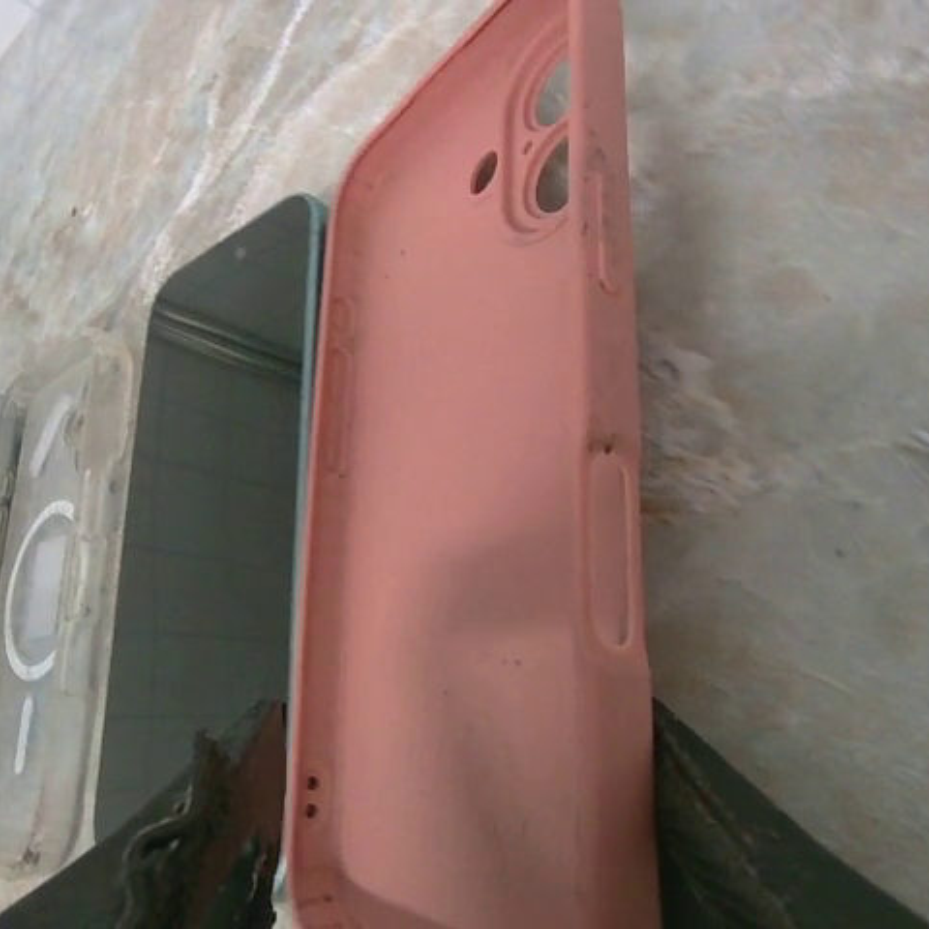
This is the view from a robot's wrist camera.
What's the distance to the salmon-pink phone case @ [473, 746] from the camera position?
4.2 inches
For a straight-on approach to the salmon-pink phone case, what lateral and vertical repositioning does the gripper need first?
Right by 0.1 inches, down by 0.4 inches
